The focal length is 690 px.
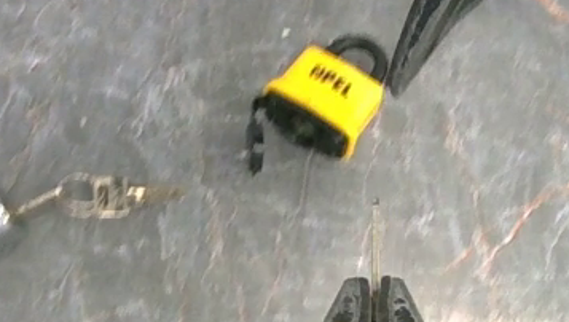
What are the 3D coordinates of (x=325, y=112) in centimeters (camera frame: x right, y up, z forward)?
(2.0, 2.2, 31.9)

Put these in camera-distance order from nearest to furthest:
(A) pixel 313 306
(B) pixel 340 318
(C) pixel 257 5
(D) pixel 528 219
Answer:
(B) pixel 340 318 < (A) pixel 313 306 < (D) pixel 528 219 < (C) pixel 257 5

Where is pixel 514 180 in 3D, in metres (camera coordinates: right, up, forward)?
(0.119, -0.010, 0.344)

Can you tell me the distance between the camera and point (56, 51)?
35.5 cm

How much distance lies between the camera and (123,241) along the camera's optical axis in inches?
12.66

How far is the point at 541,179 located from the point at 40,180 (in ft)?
0.797

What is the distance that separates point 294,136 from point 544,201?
5.21 inches

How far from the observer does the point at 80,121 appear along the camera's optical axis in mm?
342

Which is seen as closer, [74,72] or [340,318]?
[340,318]

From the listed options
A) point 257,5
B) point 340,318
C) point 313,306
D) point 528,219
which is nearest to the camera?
point 340,318

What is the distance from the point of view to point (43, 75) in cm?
35.0

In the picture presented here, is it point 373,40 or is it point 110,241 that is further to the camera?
point 373,40

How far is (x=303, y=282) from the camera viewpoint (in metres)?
0.319

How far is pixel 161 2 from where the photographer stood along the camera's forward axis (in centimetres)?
37.0

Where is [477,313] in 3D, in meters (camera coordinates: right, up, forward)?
(0.092, -0.073, 0.317)

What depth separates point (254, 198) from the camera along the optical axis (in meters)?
0.333

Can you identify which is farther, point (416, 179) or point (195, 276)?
point (416, 179)

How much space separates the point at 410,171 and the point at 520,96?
7.9 cm

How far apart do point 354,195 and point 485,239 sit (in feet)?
0.226

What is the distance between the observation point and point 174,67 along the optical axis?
356 mm

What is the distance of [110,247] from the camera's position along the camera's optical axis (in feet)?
1.050

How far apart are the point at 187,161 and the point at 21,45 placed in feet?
0.323

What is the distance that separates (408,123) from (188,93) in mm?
111
